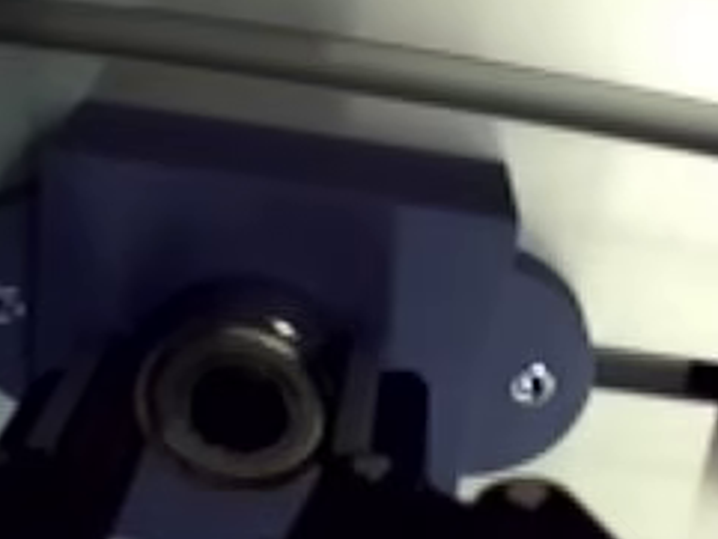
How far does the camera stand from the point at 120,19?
0.191 metres

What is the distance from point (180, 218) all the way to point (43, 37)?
4.7 cm

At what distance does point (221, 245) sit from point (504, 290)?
0.050m

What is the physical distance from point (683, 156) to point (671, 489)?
0.072 meters

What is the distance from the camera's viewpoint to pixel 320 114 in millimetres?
192

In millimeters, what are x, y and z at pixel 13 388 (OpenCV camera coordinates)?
(-65, 22, 206)

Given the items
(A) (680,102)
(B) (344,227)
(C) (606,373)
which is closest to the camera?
(B) (344,227)

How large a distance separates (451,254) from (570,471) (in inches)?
2.73

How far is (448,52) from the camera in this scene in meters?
0.186

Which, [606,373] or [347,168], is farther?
[606,373]

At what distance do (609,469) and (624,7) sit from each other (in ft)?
0.305

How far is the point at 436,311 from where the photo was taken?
180 mm

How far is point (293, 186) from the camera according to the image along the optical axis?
0.173 metres

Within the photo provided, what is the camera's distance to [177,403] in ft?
0.579

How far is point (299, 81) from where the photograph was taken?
0.629 feet

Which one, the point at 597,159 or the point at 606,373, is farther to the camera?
the point at 606,373

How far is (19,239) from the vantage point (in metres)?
0.194

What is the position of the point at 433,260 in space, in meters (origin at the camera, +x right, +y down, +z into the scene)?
(0.011, -0.001, 0.176)

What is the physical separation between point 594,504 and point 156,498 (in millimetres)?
89

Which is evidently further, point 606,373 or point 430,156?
point 606,373

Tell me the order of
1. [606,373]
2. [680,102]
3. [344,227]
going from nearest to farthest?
[344,227], [680,102], [606,373]

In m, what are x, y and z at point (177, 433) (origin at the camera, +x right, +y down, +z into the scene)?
(-0.029, 0.026, 0.178)

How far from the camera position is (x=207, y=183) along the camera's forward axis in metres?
0.172
